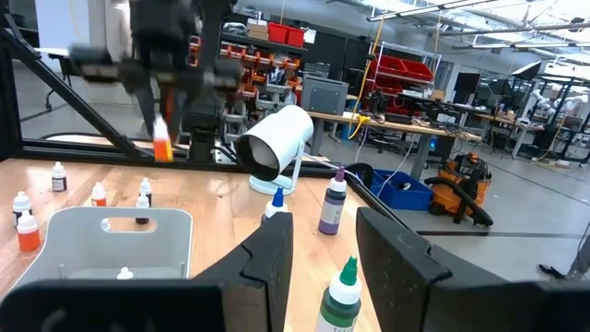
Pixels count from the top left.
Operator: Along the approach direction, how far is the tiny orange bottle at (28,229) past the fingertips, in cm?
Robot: The tiny orange bottle at (28,229): 20.5 centimeters.
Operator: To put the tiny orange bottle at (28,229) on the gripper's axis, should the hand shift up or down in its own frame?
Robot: It's down in the gripper's frame.
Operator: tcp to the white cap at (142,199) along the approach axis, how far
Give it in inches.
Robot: Approximately 11.9 inches.
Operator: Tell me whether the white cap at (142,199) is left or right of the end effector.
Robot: I'd say left.
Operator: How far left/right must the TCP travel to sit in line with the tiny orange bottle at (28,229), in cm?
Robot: It's 32.8 centimeters left.
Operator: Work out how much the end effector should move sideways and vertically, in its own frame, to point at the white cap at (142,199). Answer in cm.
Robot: It's 24.1 centimeters left and 14.5 centimeters down in the gripper's frame.
